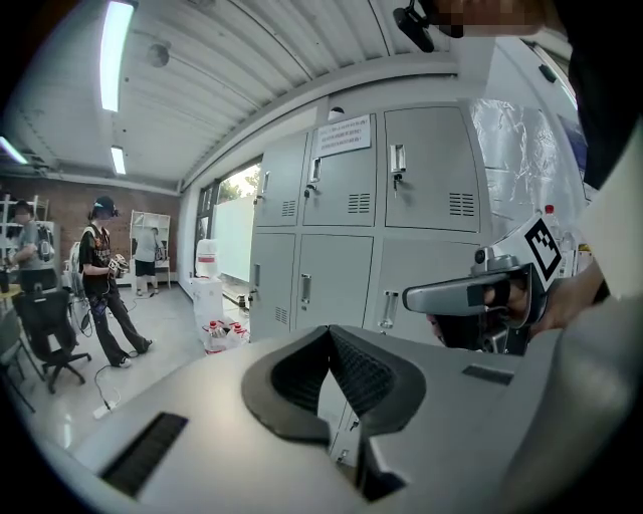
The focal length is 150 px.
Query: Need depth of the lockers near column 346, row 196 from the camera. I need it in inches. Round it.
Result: roughly 19 inches
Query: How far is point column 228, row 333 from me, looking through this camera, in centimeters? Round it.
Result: roughly 132 centimeters
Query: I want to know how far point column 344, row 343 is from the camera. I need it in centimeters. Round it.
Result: roughly 8 centimeters
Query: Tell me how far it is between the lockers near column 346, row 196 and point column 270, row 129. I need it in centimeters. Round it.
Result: roughly 162 centimeters
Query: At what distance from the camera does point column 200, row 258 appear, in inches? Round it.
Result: roughly 58 inches
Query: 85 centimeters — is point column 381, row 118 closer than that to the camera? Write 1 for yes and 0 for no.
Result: 1
